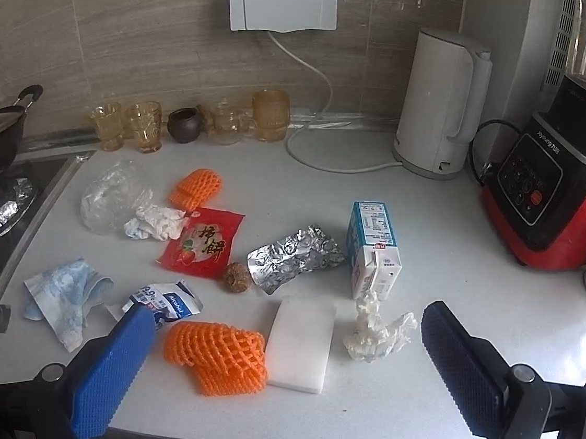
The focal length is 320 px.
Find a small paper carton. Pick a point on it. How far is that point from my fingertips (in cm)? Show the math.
Where the fingertips would meet: pixel (290, 303), depth ≈ 12.9 cm
Small paper carton: pixel (373, 258), depth ≈ 32.5 cm
Ahead = object depth - fingertip depth = 32.5 - 12.9 = 19.6 cm
Right of the fingertips ≈ 8.8 cm
Down from the fingertips ≈ 1.0 cm
Total distance = sqrt(ahead^2 + right^2 + down^2) = sqrt(19.6^2 + 8.8^2 + 1.0^2) = 21.5 cm
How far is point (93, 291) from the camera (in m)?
0.35
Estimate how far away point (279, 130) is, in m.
0.61
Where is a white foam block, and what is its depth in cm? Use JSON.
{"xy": [304, 324], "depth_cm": 31.7}
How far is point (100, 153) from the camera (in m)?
0.61
